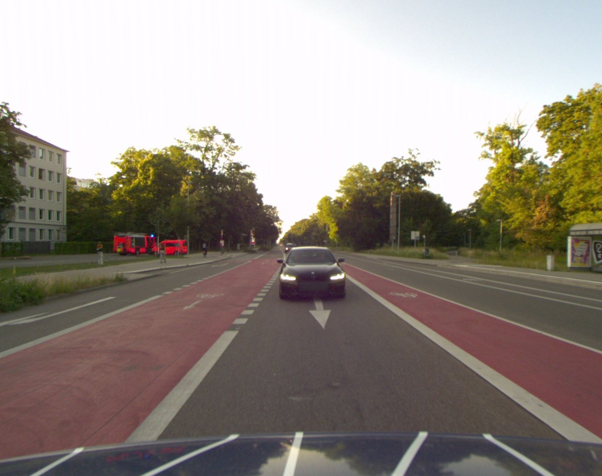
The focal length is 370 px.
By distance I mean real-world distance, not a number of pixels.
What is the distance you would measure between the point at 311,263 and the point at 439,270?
16.0 m

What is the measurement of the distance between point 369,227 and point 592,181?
37.6 m

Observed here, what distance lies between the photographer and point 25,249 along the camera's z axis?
44.8 m

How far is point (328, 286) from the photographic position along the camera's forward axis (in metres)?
9.72

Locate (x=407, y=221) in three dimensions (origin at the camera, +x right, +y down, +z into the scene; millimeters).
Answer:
(19461, -2915, 66950)

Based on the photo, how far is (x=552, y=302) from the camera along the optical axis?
11.0 m

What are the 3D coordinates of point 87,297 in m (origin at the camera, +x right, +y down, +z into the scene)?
(-7.21, 2.02, 12.31)

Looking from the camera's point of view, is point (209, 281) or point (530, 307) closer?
point (530, 307)

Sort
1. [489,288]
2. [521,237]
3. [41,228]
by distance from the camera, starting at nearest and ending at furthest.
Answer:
1. [489,288]
2. [521,237]
3. [41,228]

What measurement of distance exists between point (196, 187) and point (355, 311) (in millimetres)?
55803

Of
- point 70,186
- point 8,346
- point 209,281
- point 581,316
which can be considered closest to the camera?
point 8,346

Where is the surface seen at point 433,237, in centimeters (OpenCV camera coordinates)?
(2392, 2, 6600)

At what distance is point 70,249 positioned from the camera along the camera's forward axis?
51.6m

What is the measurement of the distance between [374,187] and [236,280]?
63.0m

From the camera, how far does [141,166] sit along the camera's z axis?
6489 cm

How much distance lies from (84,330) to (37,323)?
1.74 m

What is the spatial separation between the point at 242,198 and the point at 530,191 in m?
41.0

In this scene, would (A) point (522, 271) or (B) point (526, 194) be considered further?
(B) point (526, 194)

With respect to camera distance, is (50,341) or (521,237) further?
(521,237)

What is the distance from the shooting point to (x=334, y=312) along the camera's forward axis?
28.1 feet

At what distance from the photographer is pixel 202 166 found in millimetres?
59996

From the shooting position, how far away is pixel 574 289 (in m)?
14.7

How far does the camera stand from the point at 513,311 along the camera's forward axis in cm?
923
